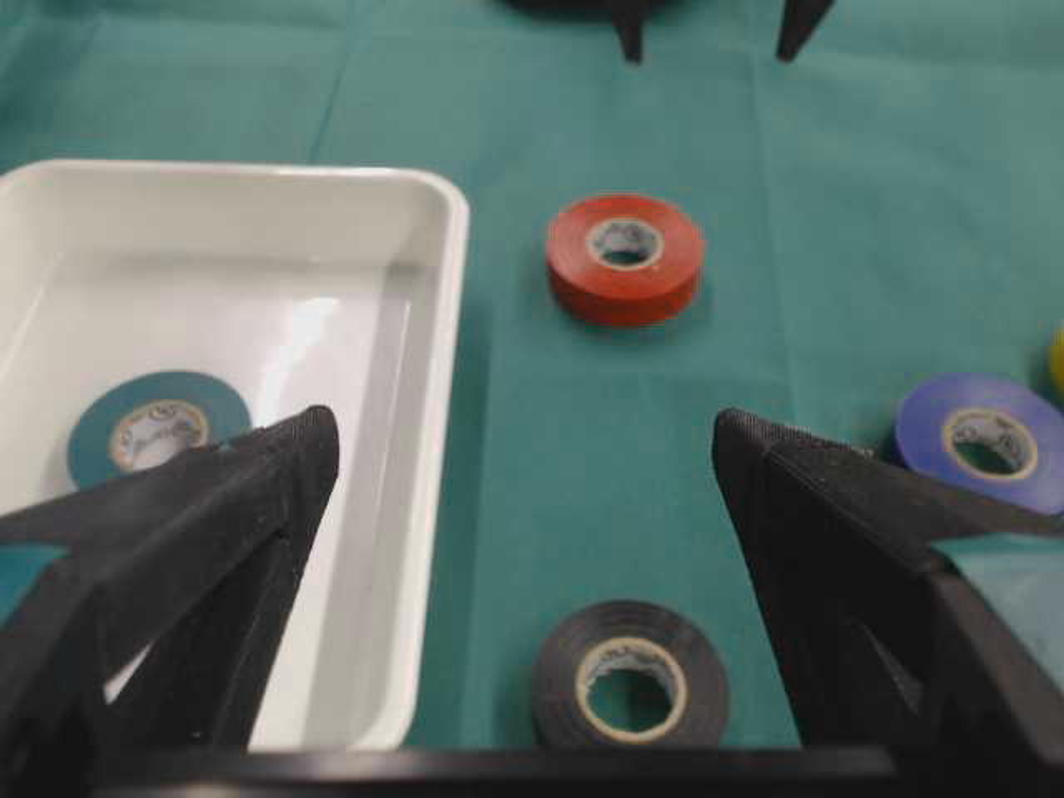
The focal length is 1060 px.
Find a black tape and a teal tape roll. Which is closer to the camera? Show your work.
Black tape: pixel (607, 632), depth: about 37.2 cm
Teal tape roll: pixel (163, 414), depth: about 43.4 cm
Comparison: 37.2 < 43.4
Closer to the camera: black tape
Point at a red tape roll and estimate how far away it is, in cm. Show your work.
Position in the image: (625, 253)
Edge pixels: (547, 260), (702, 260)
Apparent size = 702 - 547 = 155 px
Physical size: about 7.3 cm
Depth = focal length * physical size / apparent size = 1060 * 7.3 / 155 = 49.9 cm
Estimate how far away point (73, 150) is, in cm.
57.4
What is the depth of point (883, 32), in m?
0.662
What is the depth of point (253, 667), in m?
0.134
